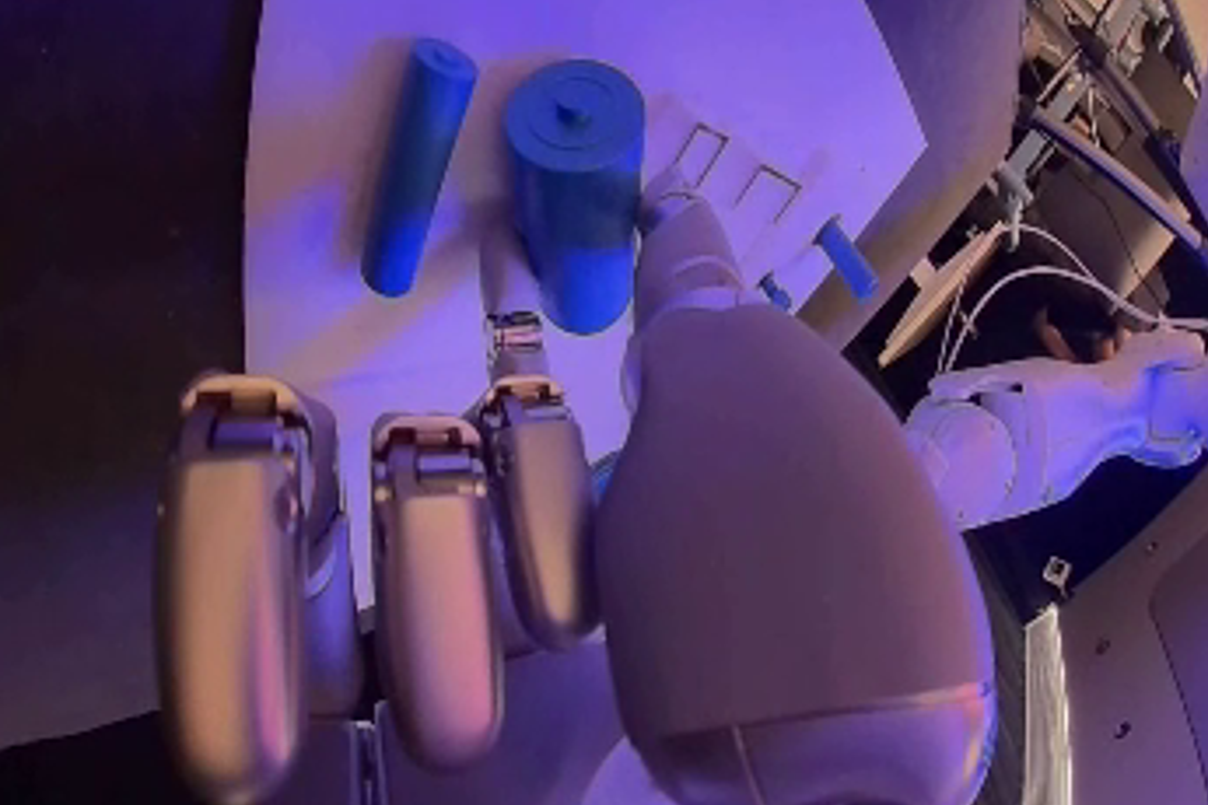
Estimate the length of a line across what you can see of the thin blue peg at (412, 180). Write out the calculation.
True size ≈ 4.9 cm
Endpoints: (385, 291), (447, 43)
Apparent size = √((447 − 385)² + (291 − 43)²) = 256 px
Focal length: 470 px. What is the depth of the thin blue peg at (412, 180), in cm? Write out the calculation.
Depth = focal length × true size / apparent size = 470 × 4.9 / 256 = 9.0 cm
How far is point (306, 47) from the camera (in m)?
0.072
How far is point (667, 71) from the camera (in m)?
0.131
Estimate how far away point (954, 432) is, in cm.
35.1
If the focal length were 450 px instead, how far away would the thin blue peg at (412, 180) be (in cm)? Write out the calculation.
Depth = focal length × true size / apparent size = 450 × 4.9 / 256 = 8.6 cm
